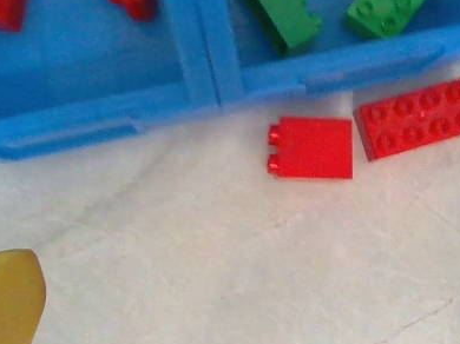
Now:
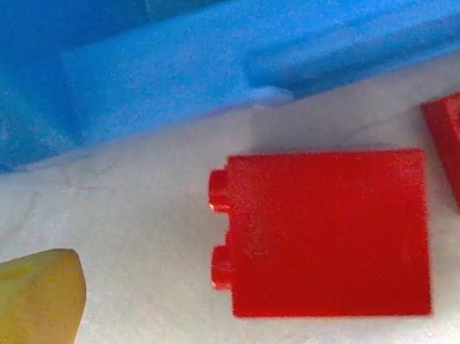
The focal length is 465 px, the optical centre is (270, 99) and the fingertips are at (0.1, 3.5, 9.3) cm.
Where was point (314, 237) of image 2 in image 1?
[310, 149]
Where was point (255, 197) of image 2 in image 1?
[289, 133]
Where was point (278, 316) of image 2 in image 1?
[295, 177]
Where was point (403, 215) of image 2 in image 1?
[343, 142]
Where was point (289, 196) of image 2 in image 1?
[302, 133]
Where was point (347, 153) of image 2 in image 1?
[324, 118]
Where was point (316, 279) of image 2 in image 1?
[310, 164]
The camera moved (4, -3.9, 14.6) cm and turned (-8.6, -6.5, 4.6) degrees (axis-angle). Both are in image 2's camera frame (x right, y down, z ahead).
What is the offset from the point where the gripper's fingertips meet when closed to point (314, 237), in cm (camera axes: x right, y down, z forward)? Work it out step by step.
Same point in image 1: (310, 149)
Lens distortion: small
With the camera's turn undone = (310, 149) rotated by (8.6, 6.5, -4.6) degrees = (365, 74)
Disparity in y = 74 - 237 = -163 px
Pixels from centre = 74 - 99 = -25 px
Depth = (focal length * move down - pixels from centre * move ahead) / disparity = (465 * (-3.9) - (-25) * 14.6) / (-163) = (-1813.5 - (-365)) / (-163) = -1448.5 / (-163) = 8.9 cm
Right of the camera = (x - centre x) * depth / focal length = (314 - 270) * 8.9 / 465 = 0.8 cm
Down from the camera = (y - centre y) * depth / focal length = (237 - 99) * 8.9 / 465 = 2.6 cm
Offset = (right, down, depth) - fingertips = (0.8, 2.6, 8.9) - (0.1, 3.5, 9.3) = (0.7, -0.9, -0.4) cm
Would the fingertips close on that exact spot? yes
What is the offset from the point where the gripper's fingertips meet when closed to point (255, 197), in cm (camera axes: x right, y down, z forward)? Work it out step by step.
Same point in image 1: (289, 133)
Lens distortion: small
With the camera's turn undone = (289, 133) rotated by (8.6, 6.5, -4.6) degrees = (342, 59)
Disparity in y = 59 - 197 = -138 px
Pixels from centre = 59 - 99 = -40 px
Depth = (focal length * move down - pixels from centre * move ahead) / disparity = (465 * (-3.9) - (-40) * 14.6) / (-138) = (-1813.5 - (-584)) / (-138) = -1229.5 / (-138) = 8.9 cm
Right of the camera = (x - centre x) * depth / focal length = (255 - 270) * 8.9 / 465 = -0.3 cm
Down from the camera = (y - centre y) * depth / focal length = (197 - 99) * 8.9 / 465 = 1.9 cm
Offset = (right, down, depth) - fingertips = (-0.3, 1.9, 8.9) - (0.1, 3.5, 9.3) = (-0.4, -1.6, -0.4) cm
Would the fingertips close on that exact spot? maybe
